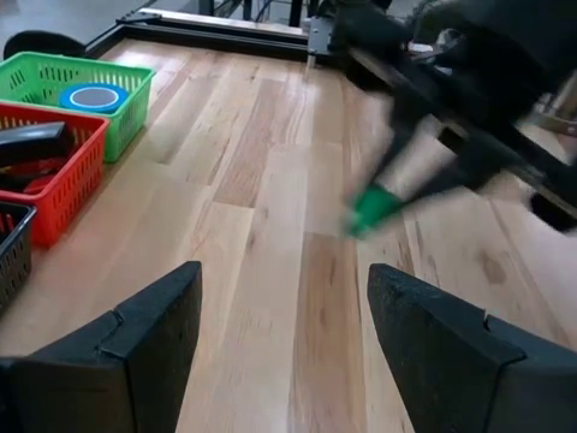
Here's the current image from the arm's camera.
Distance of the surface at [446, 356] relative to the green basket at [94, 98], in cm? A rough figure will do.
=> 38
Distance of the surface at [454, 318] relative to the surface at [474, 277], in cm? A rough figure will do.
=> 26
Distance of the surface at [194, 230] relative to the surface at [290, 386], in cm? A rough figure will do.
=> 15
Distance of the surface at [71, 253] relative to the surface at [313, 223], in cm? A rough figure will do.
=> 19
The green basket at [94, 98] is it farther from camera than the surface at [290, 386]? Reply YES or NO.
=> YES
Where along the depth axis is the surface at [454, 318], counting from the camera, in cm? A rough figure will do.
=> 8
